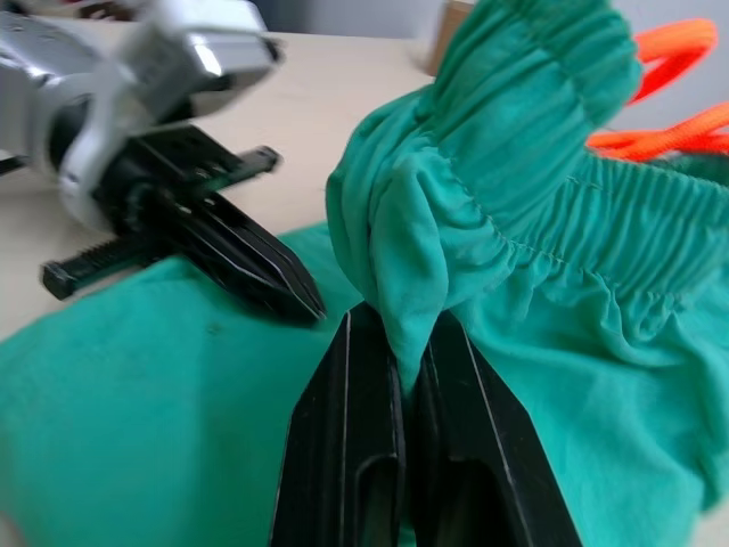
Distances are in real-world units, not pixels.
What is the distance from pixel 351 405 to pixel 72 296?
0.172m

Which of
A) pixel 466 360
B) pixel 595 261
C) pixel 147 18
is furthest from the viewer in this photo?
pixel 147 18

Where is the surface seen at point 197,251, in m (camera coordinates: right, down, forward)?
(-0.069, -0.008, 0.183)

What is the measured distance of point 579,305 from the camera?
10.7 centimetres

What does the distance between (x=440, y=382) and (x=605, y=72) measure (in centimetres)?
5.5

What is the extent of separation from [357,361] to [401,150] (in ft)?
0.119

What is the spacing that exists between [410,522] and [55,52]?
22.7cm

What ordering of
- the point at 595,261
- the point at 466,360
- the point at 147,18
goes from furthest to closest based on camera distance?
1. the point at 147,18
2. the point at 595,261
3. the point at 466,360

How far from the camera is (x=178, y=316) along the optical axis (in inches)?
6.83

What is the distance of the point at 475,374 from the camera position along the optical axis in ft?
0.215

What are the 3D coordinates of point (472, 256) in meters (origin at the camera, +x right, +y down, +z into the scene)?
(0.019, -0.002, 0.080)

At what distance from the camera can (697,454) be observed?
0.425ft

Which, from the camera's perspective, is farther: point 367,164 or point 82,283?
point 82,283

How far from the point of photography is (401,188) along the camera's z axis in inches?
2.73

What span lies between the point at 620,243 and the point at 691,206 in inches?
0.63

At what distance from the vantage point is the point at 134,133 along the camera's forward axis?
17.5 cm

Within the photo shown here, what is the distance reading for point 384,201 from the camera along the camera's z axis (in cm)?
7.2

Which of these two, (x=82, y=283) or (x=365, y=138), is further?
(x=82, y=283)

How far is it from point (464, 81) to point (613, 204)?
4.8 centimetres

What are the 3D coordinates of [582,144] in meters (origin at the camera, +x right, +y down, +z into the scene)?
(0.037, -0.022, 0.076)

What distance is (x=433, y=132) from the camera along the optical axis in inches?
2.98

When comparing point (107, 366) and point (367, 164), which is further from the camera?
point (107, 366)

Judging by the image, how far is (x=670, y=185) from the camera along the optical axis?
95 millimetres
